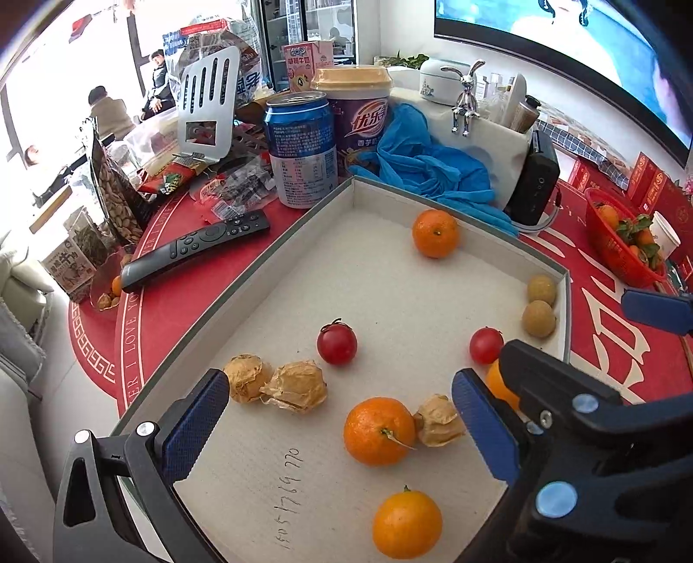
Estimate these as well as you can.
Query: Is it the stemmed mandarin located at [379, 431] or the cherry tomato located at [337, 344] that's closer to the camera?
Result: I'd say the stemmed mandarin.
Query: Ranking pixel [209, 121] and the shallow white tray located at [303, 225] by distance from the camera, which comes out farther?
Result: The more distant is pixel [209, 121].
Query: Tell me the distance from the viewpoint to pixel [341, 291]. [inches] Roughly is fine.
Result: Approximately 7 in.
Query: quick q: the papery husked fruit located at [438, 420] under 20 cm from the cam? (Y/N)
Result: Y
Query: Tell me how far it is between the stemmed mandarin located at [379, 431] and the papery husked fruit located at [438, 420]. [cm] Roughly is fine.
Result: About 3 cm, straight-line.
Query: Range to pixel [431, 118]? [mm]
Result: The camera is 209 mm from pixel [431, 118].
